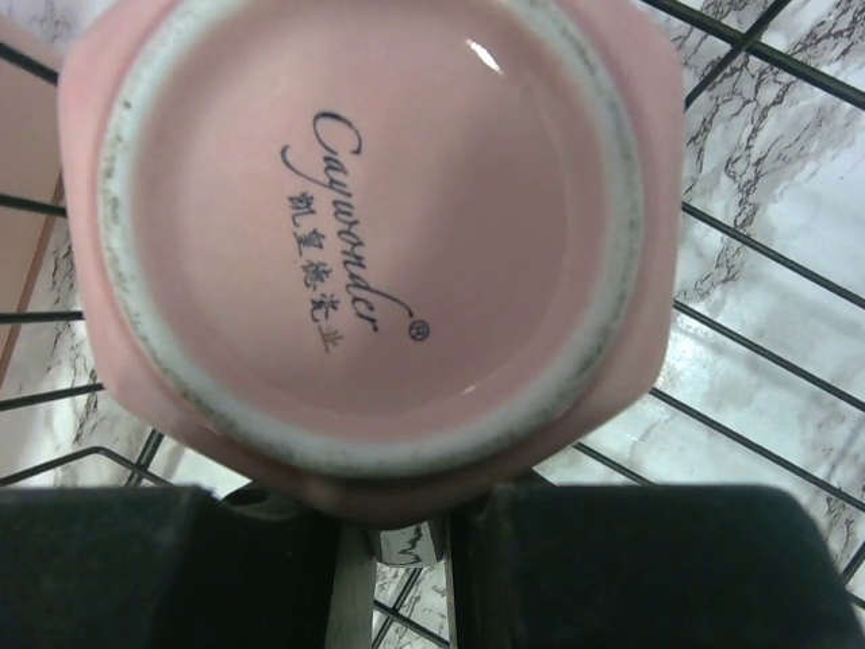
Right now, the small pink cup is 8 centimeters from the gripper tips.
